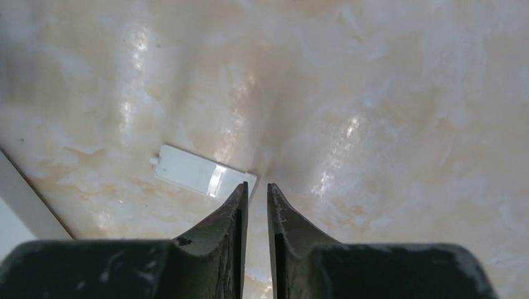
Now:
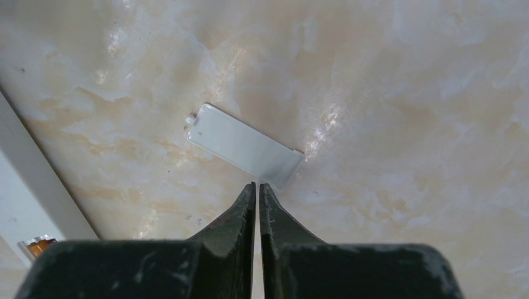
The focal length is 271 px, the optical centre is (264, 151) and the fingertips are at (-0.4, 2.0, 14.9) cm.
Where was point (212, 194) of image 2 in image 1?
[186, 221]
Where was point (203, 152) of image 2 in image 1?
[171, 186]
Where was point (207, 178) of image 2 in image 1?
[179, 207]
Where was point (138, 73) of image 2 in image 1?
[108, 128]
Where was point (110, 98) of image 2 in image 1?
[90, 151]
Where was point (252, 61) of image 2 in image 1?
[193, 104]
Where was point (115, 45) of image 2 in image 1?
[86, 109]
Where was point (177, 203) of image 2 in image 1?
[159, 232]
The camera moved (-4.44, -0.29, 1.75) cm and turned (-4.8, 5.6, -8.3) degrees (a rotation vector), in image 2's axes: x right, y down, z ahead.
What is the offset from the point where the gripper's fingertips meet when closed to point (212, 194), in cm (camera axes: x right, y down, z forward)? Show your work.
Same point in image 1: (186, 221)
Lens distortion: small
Without the rotation = (186, 221) rotated by (4.8, -5.6, 8.3) degrees = (150, 185)
Shift in x = 150 − 212 = -62 px
Pixels from centre = 150 − 264 = -114 px
Depth = (focal length × move right − pixels from centre × move ahead) / shift = (271 × (-4.44) − (-114) × 1.75) / (-62) = (-1203.24 − (-199.5)) / (-62) = -1003.74 / (-62) = 16.2 cm
Right of the camera = (x − centre x) × depth / focal length = (212 − 264) × 16.2 / 271 = -3.1 cm
Down from the camera = (y − centre y) × depth / focal length = (194 − 151) × 16.2 / 271 = 2.6 cm
Offset = (right, down, depth) − fingertips = (-3.1, 2.6, 16.2) − (-0.4, 2.0, 14.9) = (-2.7, 0.6, 1.3) cm
Would closing now pinch that exact spot? maybe
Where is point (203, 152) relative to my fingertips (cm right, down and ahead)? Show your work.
Same point in image 1: (171, 186)
Lens distortion: small
Without the rotation = (171, 186) rotated by (4.8, -5.6, 8.3) degrees = (138, 148)
Shift in x = 138 − 203 = -65 px
Pixels from centre = 138 − 264 = -126 px
Depth = (focal length × move right − pixels from centre × move ahead) / shift = (271 × (-4.44) − (-126) × 1.75) / (-65) = (-1203.24 − (-220.5)) / (-65) = -982.74 / (-65) = 15.1 cm
Right of the camera = (x − centre x) × depth / focal length = (203 − 264) × 15.1 / 271 = -3.4 cm
Down from the camera = (y − centre y) × depth / focal length = (152 − 151) × 15.1 / 271 = 0.1 cm
Offset = (right, down, depth) − fingertips = (-3.4, 0.1, 15.1) − (-0.4, 2.0, 14.9) = (-3.0, -1.9, 0.2) cm
Would closing now pinch that exact spot? no
